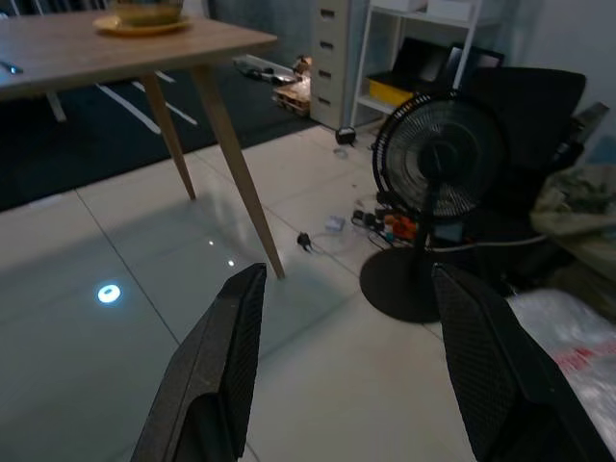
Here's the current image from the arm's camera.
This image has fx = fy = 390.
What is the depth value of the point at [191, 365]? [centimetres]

7 cm

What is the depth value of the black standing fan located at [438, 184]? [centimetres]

95 cm

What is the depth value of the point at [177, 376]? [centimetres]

7 cm

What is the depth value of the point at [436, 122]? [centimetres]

91 cm

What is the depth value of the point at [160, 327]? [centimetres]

103 cm

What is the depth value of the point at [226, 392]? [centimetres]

7 cm

